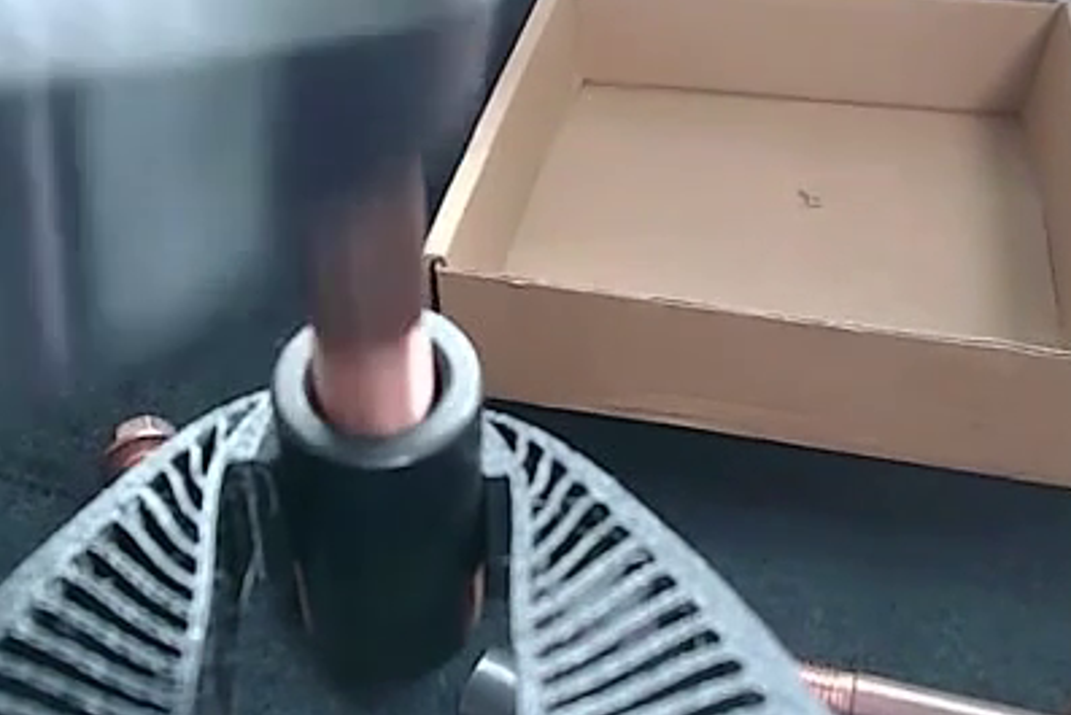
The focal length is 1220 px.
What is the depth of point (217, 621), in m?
0.100
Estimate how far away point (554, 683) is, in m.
0.092
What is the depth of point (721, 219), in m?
0.346
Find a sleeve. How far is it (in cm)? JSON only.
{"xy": [373, 535], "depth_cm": 11.4}
